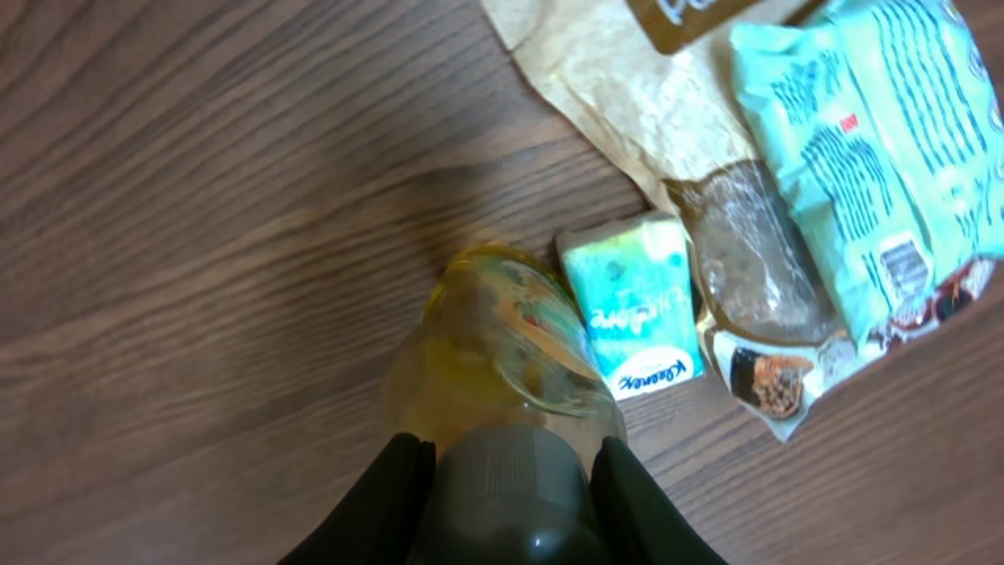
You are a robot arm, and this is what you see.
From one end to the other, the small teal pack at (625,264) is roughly 7.4 cm.
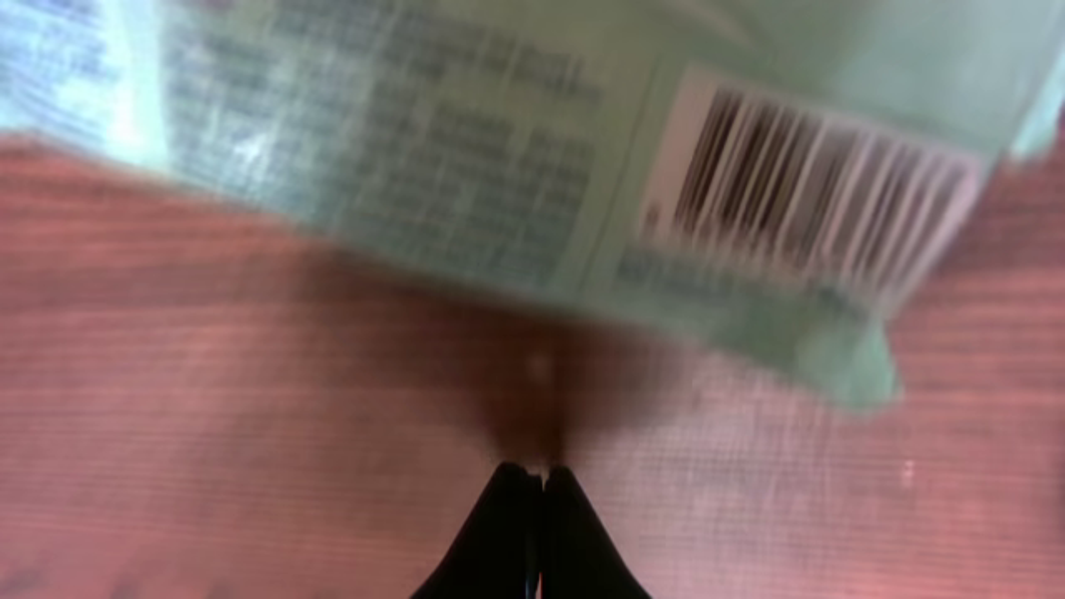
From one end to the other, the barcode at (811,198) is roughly 3.8 cm.
